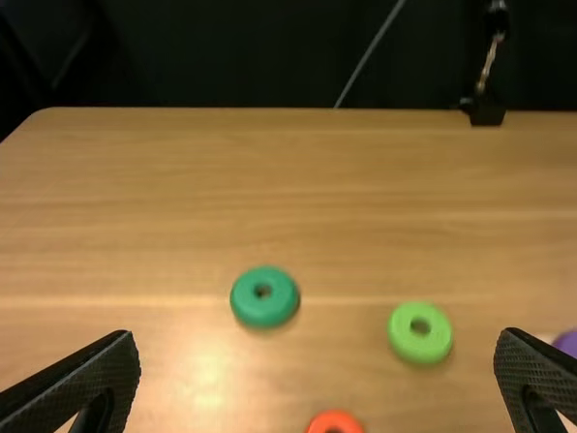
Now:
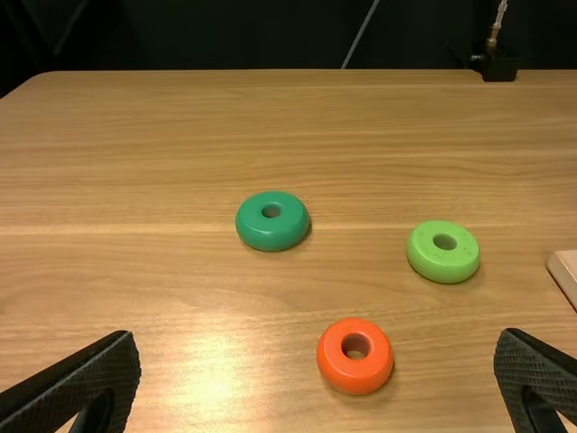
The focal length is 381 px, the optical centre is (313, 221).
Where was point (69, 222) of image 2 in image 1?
[73, 292]
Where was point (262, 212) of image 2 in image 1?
[255, 290]
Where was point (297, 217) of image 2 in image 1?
[287, 295]
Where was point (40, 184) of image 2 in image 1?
[44, 247]
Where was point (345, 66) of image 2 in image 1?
[338, 104]
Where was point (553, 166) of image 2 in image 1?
[529, 230]
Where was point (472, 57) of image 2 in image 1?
[462, 100]
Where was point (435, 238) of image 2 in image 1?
[412, 322]
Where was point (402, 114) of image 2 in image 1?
[390, 167]
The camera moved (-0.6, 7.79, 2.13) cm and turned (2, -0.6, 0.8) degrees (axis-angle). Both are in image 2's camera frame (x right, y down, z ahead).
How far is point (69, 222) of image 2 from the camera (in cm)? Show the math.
In image 1: (73, 292)
Lens distortion: small
With the camera's turn undone = (73, 292) rotated by (-2, 0.6, -0.8) degrees = (78, 309)
Disparity in y = 309 - 222 = 87 px
Pixels from centre = 309 - 221 = 88 px
Depth = (focal length * move down - pixels from centre * move ahead) / disparity = (381 * 7.79 - 88 * 2.13) / 87 = (2967.99 - 187.44) / 87 = 2780.55 / 87 = 32.0 cm
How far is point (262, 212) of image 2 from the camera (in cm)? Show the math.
In image 1: (255, 290)
Lens distortion: small
With the camera's turn undone = (255, 290) rotated by (-2, 0.6, -0.8) degrees = (260, 304)
Disparity in y = 304 - 212 = 92 px
Pixels from centre = 304 - 221 = 83 px
Depth = (focal length * move down - pixels from centre * move ahead) / disparity = (381 * 7.79 - 83 * 2.13) / 92 = (2967.99 - 176.79) / 92 = 2791.2 / 92 = 30.3 cm
